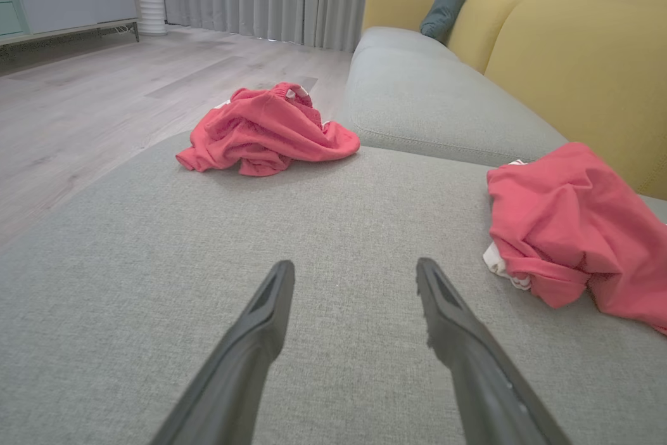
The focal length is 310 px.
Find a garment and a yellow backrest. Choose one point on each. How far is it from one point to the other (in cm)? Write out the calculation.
Garment: pixel (261, 130), depth ~ 30.2 cm
Yellow backrest: pixel (633, 70), depth ~ 62.1 cm
Gap across the image ~ 72.8 cm
Depth gap = 62.1 - 30.2 = 31.9 cm
Total distance = sqrt(gap across the image**2 + depth gap**2) = sqrt(72.8**2 + 31.9**2) = 79.5 cm
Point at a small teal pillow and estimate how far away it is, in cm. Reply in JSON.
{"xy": [439, 21], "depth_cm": 201.4}
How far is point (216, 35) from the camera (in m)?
3.016
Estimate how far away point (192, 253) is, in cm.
22.7
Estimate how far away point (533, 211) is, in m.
0.222
